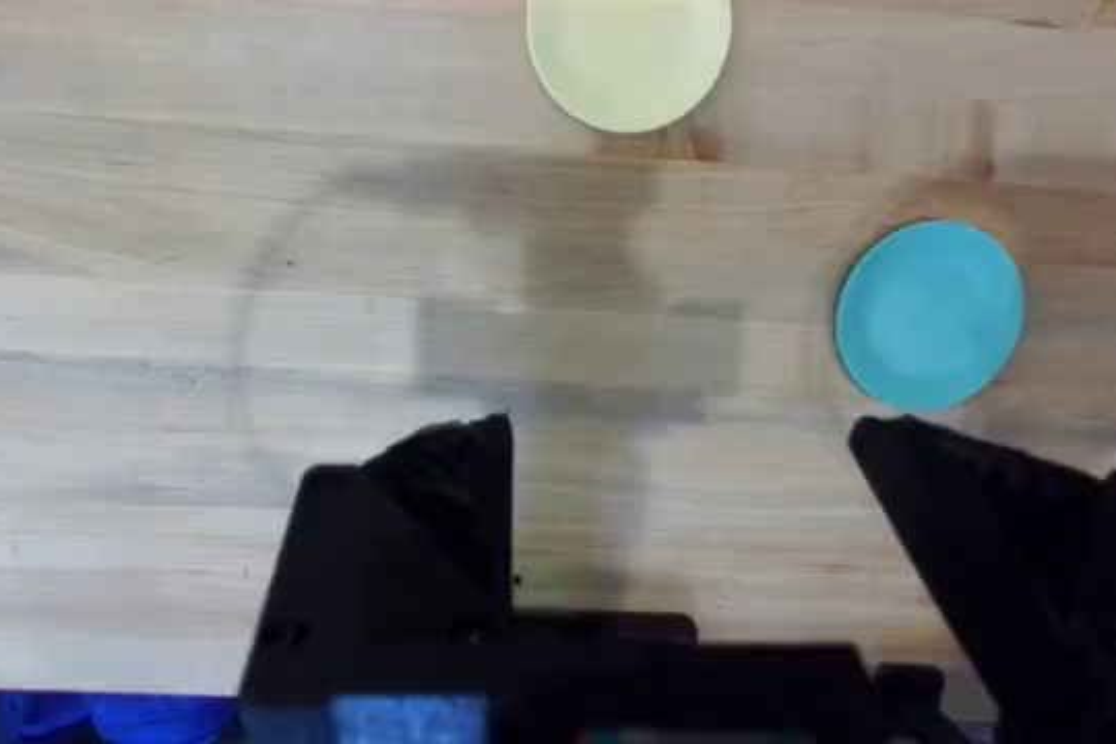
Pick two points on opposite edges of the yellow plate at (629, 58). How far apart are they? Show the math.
Real size ≈ 10.5 cm
Opposite edges: (536, 66), (722, 66)
Size in the image = 722 − 536 = 186 px
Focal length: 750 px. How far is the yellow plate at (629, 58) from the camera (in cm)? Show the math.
Distance = focal length × real size / size in the image = 750 × 10.5 / 186 = 42.3 cm
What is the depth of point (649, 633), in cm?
48.7
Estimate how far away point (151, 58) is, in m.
0.422
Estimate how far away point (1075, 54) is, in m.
0.439
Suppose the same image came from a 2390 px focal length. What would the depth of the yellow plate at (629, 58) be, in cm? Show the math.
Distance = focal length × real size / size in the image = 2390 × 10.5 / 186 = 134.9 cm
